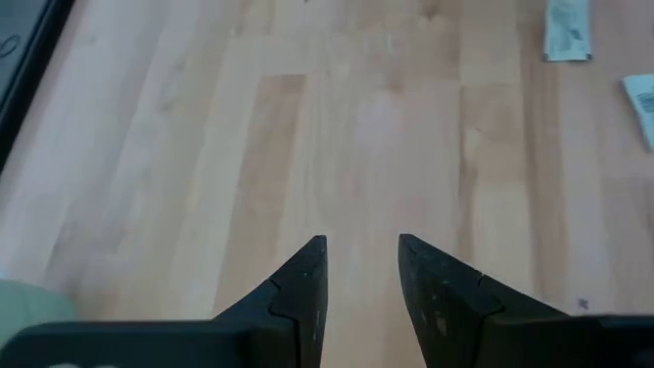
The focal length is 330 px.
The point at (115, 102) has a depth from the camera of 369 mm.
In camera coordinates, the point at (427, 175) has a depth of 260 mm.
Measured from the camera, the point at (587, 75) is 255 mm away.
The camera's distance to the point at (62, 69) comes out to 409 mm.
